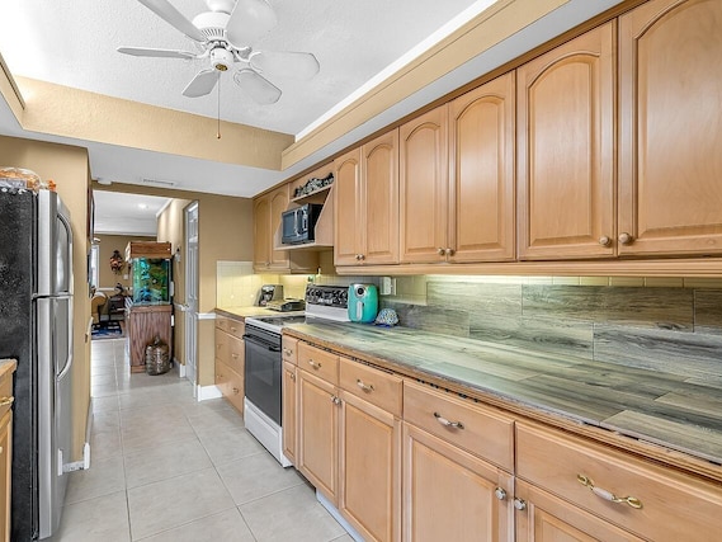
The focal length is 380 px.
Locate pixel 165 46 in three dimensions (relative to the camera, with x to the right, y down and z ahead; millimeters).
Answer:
(-959, -1100, 1814)

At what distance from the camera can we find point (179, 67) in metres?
2.01

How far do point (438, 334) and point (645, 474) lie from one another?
141 cm

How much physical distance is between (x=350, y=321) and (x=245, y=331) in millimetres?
952

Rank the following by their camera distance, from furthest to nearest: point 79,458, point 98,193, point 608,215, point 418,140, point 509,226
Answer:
1. point 98,193
2. point 79,458
3. point 418,140
4. point 509,226
5. point 608,215

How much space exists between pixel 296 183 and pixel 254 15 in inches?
79.6

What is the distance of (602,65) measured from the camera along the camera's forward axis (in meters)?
1.30

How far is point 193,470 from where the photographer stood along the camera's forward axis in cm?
250

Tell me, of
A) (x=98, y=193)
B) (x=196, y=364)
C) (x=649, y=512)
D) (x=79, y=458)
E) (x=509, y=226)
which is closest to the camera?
(x=649, y=512)

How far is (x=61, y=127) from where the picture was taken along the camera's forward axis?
219 cm

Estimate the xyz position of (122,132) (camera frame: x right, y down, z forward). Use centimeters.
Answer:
(-153, -89, 237)

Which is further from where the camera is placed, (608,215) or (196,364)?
(196,364)

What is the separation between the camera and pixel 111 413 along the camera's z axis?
3.46m

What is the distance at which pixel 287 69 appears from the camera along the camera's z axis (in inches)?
64.7

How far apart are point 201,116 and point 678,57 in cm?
259

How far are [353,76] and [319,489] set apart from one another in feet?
7.64

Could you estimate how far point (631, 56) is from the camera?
123 cm

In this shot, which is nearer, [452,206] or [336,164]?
[452,206]

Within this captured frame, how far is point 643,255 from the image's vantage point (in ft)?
4.01

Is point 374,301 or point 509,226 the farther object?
point 374,301

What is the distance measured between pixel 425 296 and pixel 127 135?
2.19 m

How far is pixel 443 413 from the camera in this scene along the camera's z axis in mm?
1379

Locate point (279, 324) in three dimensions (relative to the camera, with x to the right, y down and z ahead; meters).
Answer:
(-0.59, 0.38, 2.70)
